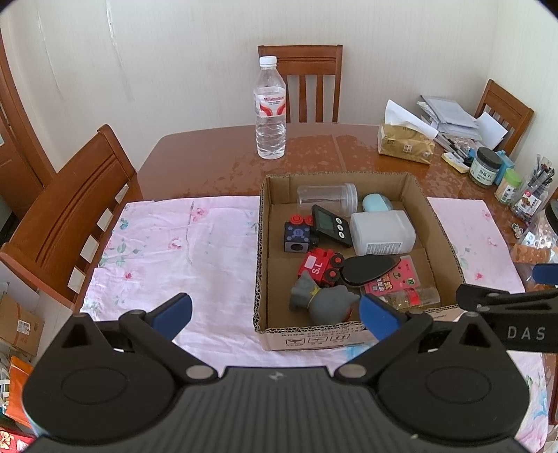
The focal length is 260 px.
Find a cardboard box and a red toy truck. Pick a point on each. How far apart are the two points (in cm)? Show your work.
Cardboard box: pixel (431, 266), depth ≈ 33.2 cm
Red toy truck: pixel (322, 265), depth ≈ 31.5 cm
Difference across the image ≈ 17.1 cm
Depth difference = 33.2 - 31.5 = 1.7 cm
Distance = √(difference across the image² + depth difference²) = √(17.1² + 1.7²) = 17.2 cm
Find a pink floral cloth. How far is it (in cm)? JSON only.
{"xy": [196, 247], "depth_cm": 39.6}
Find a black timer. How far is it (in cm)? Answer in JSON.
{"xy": [328, 224], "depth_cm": 36.3}
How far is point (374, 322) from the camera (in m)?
0.114
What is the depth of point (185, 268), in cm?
37.1
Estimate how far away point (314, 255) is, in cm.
32.4
